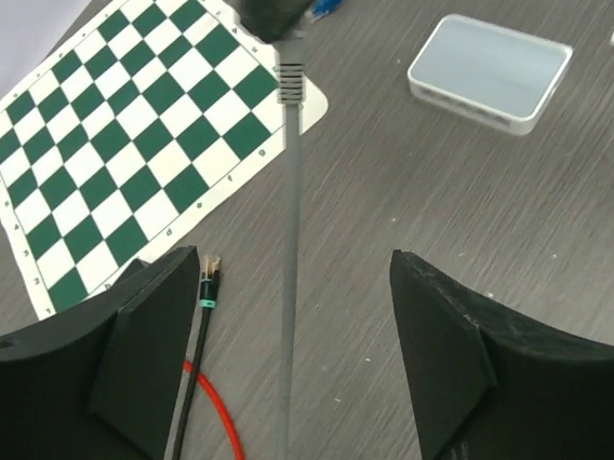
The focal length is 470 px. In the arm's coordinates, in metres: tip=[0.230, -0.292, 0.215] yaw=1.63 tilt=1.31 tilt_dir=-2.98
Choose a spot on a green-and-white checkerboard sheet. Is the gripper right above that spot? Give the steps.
Green-and-white checkerboard sheet: pixel (128, 136)
Going straight down, the gripper lands at: (395, 341)
Gap right in the image ≈ -0.255 m
Gap up in the image ≈ 0.212 m
Image right, in the arm's axes = (cos(yaw), sin(yaw)) = (cos(1.63), sin(1.63)) = (-0.059, 0.998)
Image up, in the arm's axes = (-sin(yaw), cos(yaw)) = (-0.998, -0.059)
Move = gap right * image right + gap up * image up = -0.255 * (-0.059, 0.998) + 0.212 * (-0.998, -0.059) = (-0.197, -0.267) m
Goal = tip + move = (0.230, -0.292) + (-0.197, -0.267) = (0.033, -0.559) m
Length of the move = sqrt((-0.197)^2 + (-0.267)^2) = 0.332 m
Lined up (within 0.02 m)? 0.332 >= 0.02, so no
